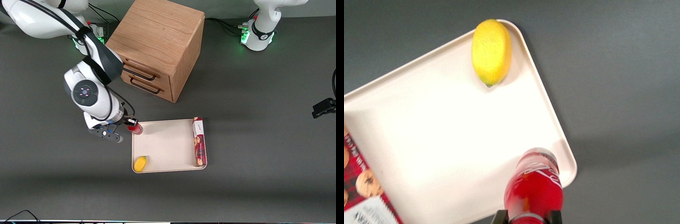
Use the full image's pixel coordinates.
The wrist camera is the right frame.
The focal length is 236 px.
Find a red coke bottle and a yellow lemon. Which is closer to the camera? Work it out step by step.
Red coke bottle: at (532, 190), depth ≈ 18.9 cm
Yellow lemon: at (492, 53), depth ≈ 29.3 cm
Comparison: 18.9 < 29.3
Closer: red coke bottle
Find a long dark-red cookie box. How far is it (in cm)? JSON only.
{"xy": [364, 207], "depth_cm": 34.4}
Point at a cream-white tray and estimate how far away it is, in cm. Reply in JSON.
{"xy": [421, 143], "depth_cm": 36.5}
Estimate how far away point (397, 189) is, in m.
0.381
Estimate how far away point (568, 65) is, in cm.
33.4
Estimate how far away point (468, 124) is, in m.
0.356
